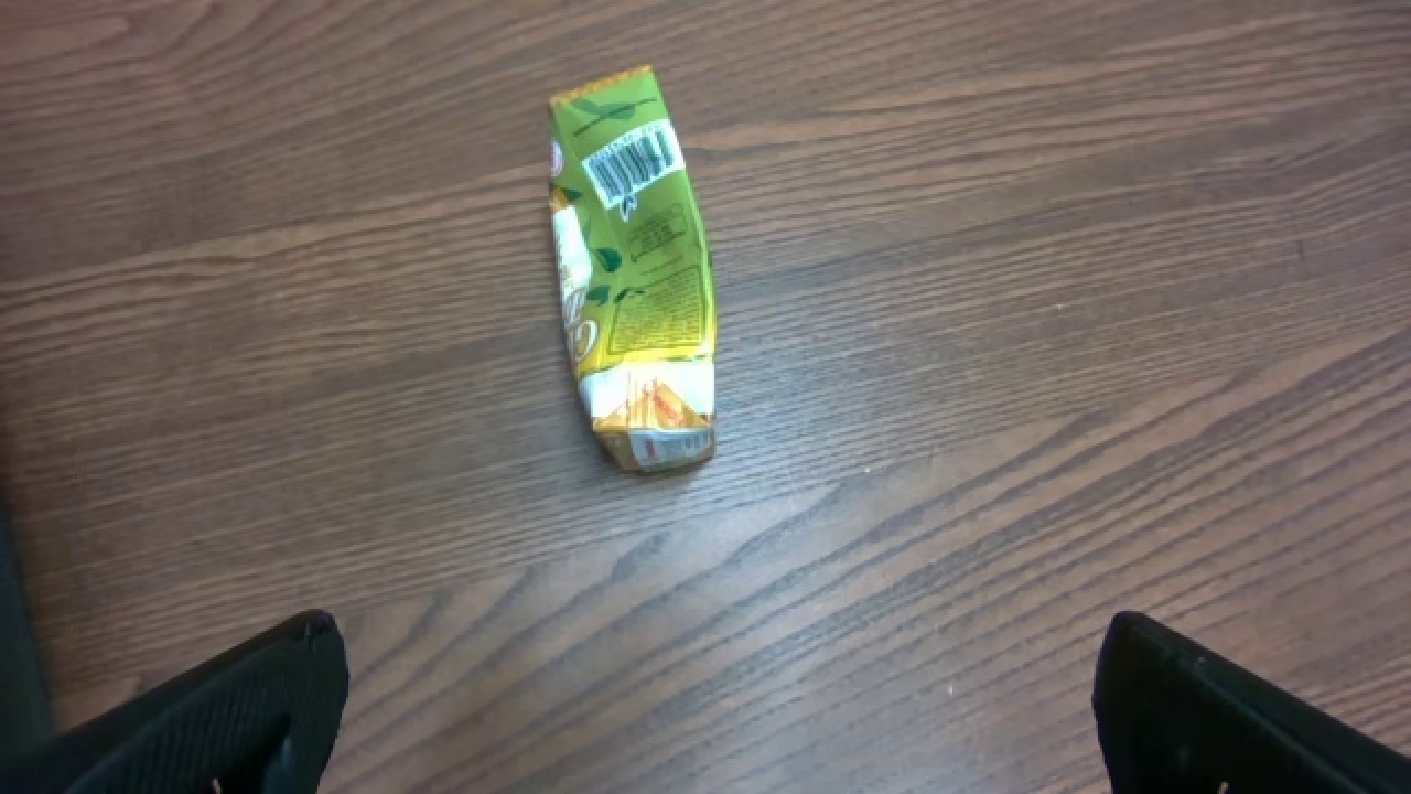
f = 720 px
To photograph it on a seamless paper sweep, which of the green packet at x=629, y=232 or the barcode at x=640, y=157 would need the shorter sheet? the barcode
If the length of the barcode is found by multiplying the length of the green packet at x=629, y=232 by some factor, would a factor bigger than 1 be wrong? yes
